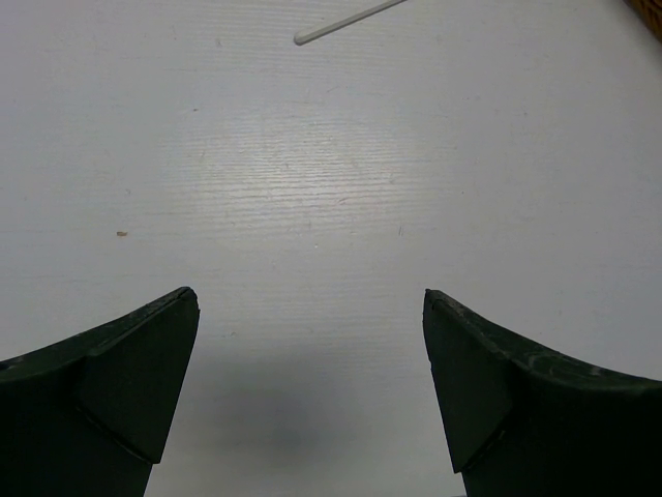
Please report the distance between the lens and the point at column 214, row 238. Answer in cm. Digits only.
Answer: 28.8
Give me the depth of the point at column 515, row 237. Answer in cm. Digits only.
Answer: 31.4
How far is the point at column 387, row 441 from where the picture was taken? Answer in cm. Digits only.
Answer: 29.9
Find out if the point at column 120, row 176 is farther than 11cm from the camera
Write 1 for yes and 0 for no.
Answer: 1
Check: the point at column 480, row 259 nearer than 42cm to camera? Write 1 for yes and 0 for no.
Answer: 1
